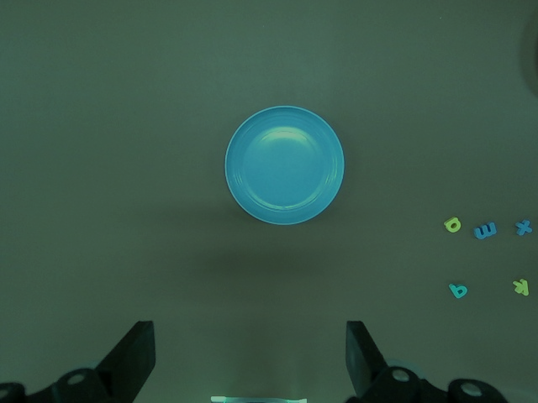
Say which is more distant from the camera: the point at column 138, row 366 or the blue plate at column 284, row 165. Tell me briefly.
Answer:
That's the blue plate at column 284, row 165.
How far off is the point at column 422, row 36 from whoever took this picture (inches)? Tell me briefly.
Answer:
It's roughly 20.7 inches from the lens.
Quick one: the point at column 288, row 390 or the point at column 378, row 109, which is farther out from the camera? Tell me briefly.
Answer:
The point at column 288, row 390 is further.
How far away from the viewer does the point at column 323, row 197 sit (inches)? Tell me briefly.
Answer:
Looks like 22.0 inches.
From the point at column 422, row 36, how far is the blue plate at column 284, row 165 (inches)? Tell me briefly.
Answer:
My estimate is 12.1 inches.
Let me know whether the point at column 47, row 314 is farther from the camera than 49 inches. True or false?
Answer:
false
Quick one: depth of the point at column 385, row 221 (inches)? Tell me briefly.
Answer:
Depth: 23.1 inches.
